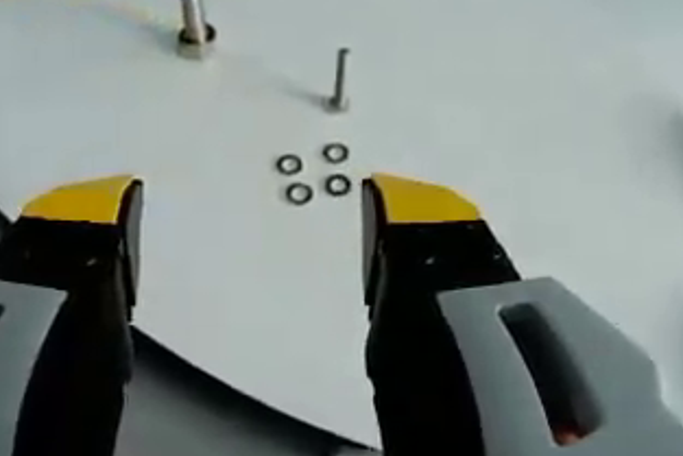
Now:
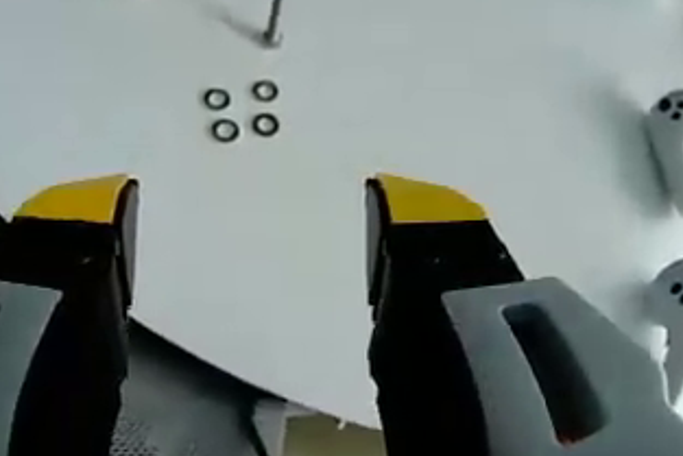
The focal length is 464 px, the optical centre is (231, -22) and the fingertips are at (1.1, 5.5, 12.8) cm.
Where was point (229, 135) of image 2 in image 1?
[303, 198]
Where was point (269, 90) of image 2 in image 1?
[339, 152]
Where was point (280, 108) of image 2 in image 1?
[351, 167]
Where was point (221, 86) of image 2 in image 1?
[293, 152]
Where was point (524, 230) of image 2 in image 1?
[596, 259]
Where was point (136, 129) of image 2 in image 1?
[209, 196]
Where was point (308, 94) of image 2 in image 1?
[378, 152]
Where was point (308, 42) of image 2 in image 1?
[375, 103]
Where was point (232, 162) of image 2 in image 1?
[305, 222]
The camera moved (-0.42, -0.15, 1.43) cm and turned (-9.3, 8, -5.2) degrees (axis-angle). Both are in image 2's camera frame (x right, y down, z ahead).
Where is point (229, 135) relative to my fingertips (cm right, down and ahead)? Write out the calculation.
In image 1: (303, 198)
Lens distortion: too large to triangulate
Depth: about 28.9 cm
Right of the camera: about -0.2 cm
Down from the camera: about 10.2 cm
Offset = (right, down, depth) - fingertips = (-0.2, 10.2, 28.9) - (1.1, 5.5, 12.8) = (-1.3, 4.7, 16.1) cm
Would closing now pinch that exact spot? no
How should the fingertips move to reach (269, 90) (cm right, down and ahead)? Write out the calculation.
In image 1: (339, 152)
Lens distortion: too large to triangulate
Depth: about 31.8 cm
Right of the camera = (x - centre x) * depth / focal length = (269 - 231) * 31.8 / 464 = 2.6 cm
Down from the camera = (y - centre y) * depth / focal length = (90 - (-22)) * 31.8 / 464 = 7.7 cm
Offset = (right, down, depth) - fingertips = (2.6, 7.7, 31.8) - (1.1, 5.5, 12.8) = (1.5, 2.2, 19.0) cm
Would closing now pinch that exact spot? no
